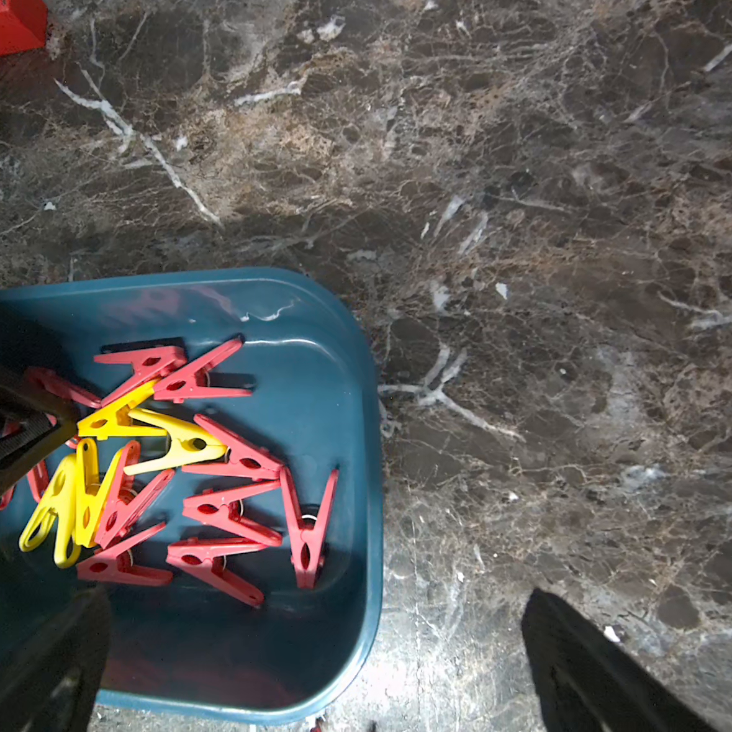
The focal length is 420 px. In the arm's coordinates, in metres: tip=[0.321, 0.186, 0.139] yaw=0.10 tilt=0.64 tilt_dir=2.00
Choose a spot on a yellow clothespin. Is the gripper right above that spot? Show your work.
Yellow clothespin: pixel (117, 418)
Going straight down, the gripper lands at: (371, 511)
Error right in the picture: about -0.141 m
Error up in the picture: about 0.043 m
Picture right, in the arm's axes = (cos(yaw), sin(yaw)) = (cos(0.10), sin(0.10)) = (0.995, 0.100)
Picture up, in the arm's axes = (-sin(yaw), cos(yaw)) = (-0.100, 0.995)
Move = error right * picture right + error up * picture up = -0.141 * (0.995, 0.100) + 0.043 * (-0.100, 0.995) = (-0.145, 0.029) m
Target = tip + move = (0.321, 0.186) + (-0.145, 0.029) = (0.176, 0.215) m
Distance to move = sqrt((-0.145)^2 + 0.029^2) = 0.148 m
Lined up (within 0.02 m)? 0.148 >= 0.02, so no
